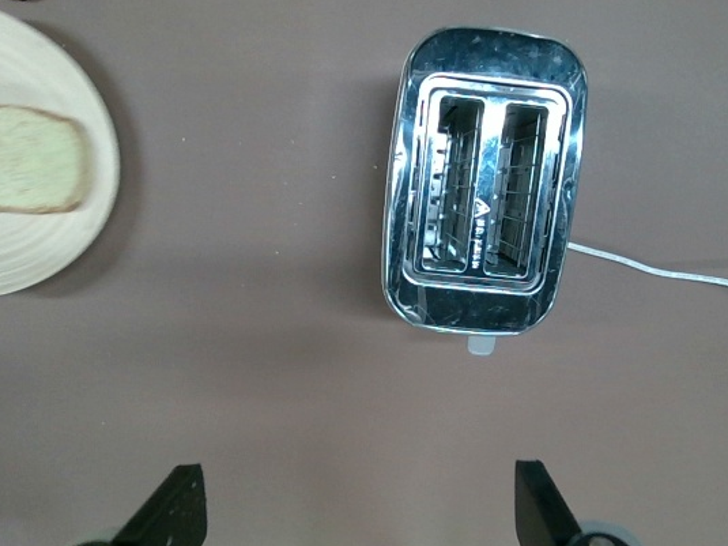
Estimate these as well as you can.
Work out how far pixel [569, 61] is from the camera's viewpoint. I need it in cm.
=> The range from the camera to pixel [569, 61] is 40 centimetres.
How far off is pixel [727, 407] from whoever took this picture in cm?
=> The camera is separated from pixel [727, 407] by 63 centimetres.
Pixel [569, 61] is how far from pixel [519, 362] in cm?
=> Taking depth into account, pixel [519, 362] and pixel [569, 61] are 36 centimetres apart.
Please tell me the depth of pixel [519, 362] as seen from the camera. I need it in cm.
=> Seen from the camera, pixel [519, 362] lies at a depth of 63 centimetres.
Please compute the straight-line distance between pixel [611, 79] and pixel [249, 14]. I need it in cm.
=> A straight line from pixel [611, 79] to pixel [249, 14] would be 41 centimetres long.
